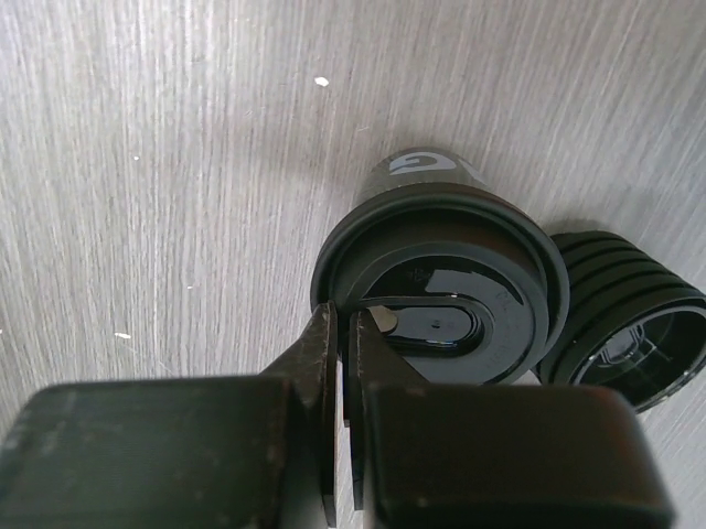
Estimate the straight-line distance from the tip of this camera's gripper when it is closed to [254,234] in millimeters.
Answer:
106

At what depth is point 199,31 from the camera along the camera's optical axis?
0.185 meters

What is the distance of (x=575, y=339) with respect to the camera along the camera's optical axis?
204 mm

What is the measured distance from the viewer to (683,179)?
251mm

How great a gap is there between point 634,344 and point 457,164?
14.5cm

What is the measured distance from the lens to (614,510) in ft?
0.094

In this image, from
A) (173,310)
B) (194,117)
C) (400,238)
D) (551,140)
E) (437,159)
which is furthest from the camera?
(173,310)

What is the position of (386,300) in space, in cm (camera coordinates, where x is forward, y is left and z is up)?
(13.5, -1.0, -1.1)

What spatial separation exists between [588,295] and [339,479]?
170 mm

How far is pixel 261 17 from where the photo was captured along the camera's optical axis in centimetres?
18.6

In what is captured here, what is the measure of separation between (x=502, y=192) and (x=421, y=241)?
0.137 m

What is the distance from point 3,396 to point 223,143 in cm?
21.9

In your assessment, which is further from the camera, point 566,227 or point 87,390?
point 566,227

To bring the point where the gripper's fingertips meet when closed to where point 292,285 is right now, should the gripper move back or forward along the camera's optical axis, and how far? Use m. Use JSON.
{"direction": "forward", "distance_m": 0.105}

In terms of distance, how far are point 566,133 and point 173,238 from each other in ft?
0.713

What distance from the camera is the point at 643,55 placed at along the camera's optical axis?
0.214m

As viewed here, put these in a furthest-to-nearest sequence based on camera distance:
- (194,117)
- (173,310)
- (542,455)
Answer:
(173,310), (194,117), (542,455)

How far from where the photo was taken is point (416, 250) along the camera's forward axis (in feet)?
0.413

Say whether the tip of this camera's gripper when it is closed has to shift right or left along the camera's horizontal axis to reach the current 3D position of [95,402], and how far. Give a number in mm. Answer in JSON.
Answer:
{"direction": "left", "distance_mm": 17}

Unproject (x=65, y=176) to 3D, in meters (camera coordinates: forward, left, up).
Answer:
(0.208, 0.141, 0.042)

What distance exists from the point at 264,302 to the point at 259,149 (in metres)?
0.092

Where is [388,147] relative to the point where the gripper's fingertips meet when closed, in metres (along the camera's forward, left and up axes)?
(0.071, -0.020, 0.078)

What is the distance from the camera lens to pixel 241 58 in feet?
0.632

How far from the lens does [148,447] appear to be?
31 mm

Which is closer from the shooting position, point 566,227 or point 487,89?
point 487,89

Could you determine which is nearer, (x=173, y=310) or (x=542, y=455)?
(x=542, y=455)

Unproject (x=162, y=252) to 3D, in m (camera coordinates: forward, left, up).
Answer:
(0.234, 0.105, 0.006)
